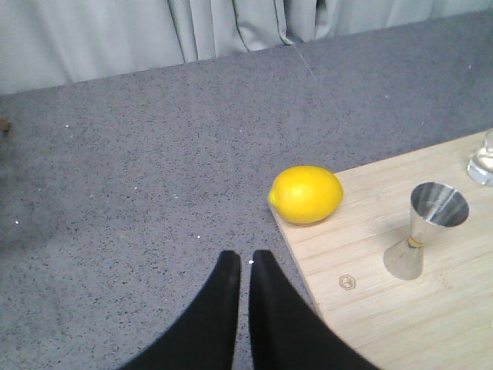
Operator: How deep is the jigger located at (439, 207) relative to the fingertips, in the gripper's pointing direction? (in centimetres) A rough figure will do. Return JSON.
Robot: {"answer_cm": 22}
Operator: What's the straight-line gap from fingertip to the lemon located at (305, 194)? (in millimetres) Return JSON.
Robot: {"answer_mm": 296}
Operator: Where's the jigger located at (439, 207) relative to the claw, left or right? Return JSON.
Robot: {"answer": "right"}
